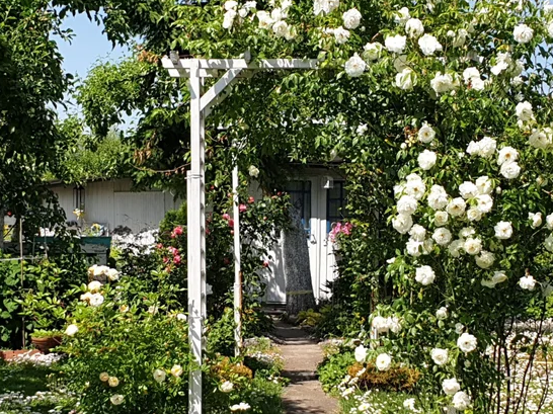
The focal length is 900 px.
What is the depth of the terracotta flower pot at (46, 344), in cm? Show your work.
Endpoints: (30, 341), (61, 341)
Real size ≈ 36.3 cm
Apparent size = 61 - 30 = 31 px
Distance from the camera = focal length * real size / apparent size = 900 * 36.3 / 31 = 1053.9 cm
